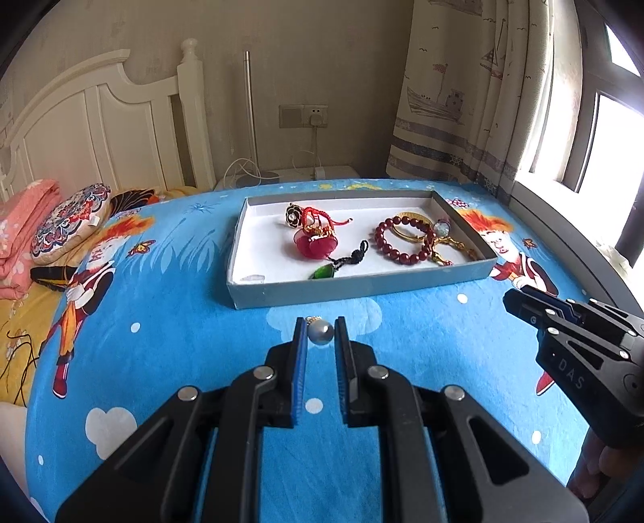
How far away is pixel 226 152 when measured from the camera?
803mm

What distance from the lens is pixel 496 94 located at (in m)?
0.351

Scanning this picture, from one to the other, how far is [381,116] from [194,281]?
88.2cm

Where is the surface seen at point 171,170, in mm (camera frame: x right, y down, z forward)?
(-558, -353, 758)

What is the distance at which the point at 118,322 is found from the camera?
0.197m

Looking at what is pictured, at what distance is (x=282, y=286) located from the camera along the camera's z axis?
20.6 centimetres

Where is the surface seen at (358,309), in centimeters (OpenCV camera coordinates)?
(3.5, 4.1, 22.2)

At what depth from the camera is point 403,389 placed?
6.7cm

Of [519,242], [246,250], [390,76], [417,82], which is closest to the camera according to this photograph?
[246,250]

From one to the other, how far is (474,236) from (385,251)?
0.126 meters

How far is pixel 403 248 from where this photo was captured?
0.288m

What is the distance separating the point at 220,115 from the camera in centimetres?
70.9

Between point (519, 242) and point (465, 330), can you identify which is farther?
point (519, 242)

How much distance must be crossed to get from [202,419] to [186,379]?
134 millimetres

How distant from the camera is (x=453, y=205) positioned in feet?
1.278

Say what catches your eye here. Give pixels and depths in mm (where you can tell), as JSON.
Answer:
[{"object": "grey tray", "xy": [362, 281], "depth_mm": 216}, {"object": "dark red bead bracelet", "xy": [402, 241]}, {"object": "blue cartoon-print sheet", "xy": [169, 322], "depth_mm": 205}, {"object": "grey pearl earring", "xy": [320, 333], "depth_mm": 123}, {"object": "white headboard", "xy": [100, 132]}, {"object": "folded pink blanket", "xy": [20, 237]}]

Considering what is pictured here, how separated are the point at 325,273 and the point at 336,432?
0.149 m

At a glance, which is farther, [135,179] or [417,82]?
[135,179]
